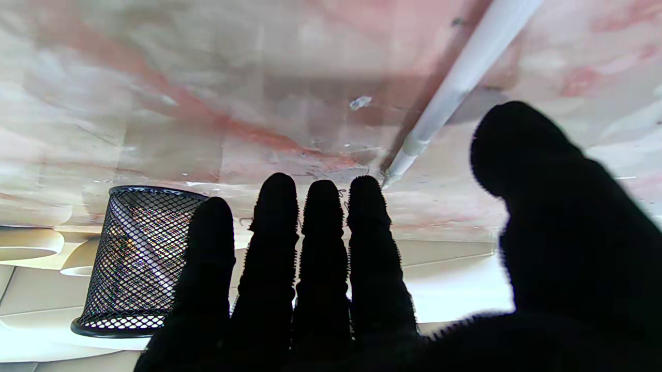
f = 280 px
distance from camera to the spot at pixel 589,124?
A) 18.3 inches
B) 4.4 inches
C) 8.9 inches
B
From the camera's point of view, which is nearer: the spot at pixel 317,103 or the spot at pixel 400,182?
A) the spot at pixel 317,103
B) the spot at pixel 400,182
A
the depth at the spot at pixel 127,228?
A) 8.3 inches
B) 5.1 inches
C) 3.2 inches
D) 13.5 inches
A
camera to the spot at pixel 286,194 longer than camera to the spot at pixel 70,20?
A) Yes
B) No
A
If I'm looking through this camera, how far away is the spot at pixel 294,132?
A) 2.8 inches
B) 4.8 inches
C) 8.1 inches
B
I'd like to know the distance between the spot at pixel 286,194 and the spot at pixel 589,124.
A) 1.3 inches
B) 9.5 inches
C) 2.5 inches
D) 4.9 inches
D
